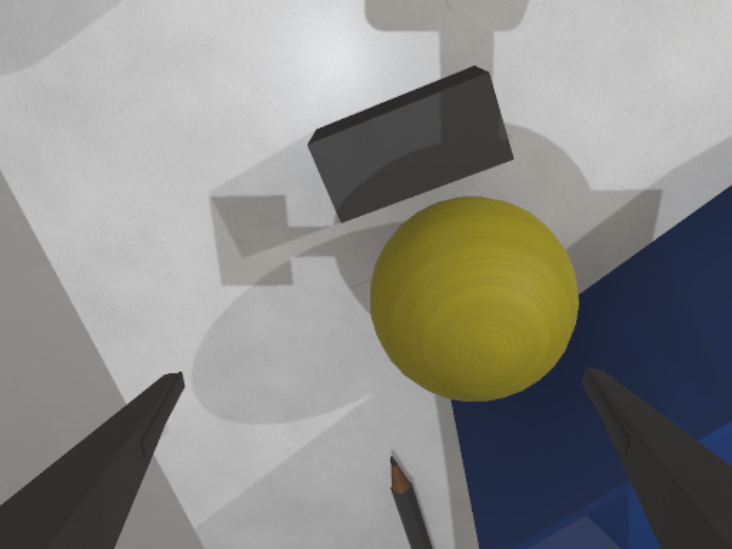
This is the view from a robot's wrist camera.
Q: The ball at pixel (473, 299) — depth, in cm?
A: 15.1 cm
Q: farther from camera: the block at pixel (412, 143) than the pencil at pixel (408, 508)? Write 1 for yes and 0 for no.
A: 0
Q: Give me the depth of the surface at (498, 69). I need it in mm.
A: 186 mm
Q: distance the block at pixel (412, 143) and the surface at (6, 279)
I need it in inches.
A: 44.5 in
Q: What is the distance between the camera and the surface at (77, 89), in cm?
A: 19.1 cm
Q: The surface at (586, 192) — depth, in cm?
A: 20.2 cm
